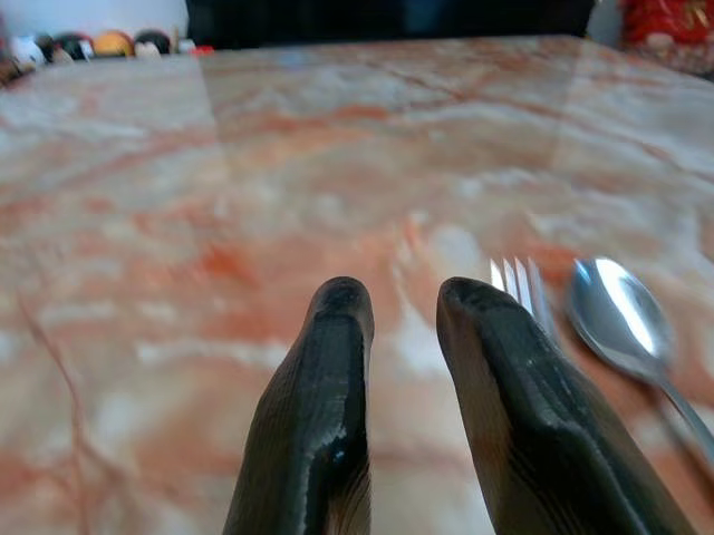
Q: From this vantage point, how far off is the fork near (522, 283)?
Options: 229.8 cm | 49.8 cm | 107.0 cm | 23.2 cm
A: 23.2 cm
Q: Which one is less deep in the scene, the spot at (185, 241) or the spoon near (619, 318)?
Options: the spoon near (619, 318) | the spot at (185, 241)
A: the spoon near (619, 318)
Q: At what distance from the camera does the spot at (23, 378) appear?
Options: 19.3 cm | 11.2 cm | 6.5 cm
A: 19.3 cm
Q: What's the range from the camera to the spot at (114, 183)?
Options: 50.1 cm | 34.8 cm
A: 34.8 cm
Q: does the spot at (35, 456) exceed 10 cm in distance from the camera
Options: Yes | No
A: Yes
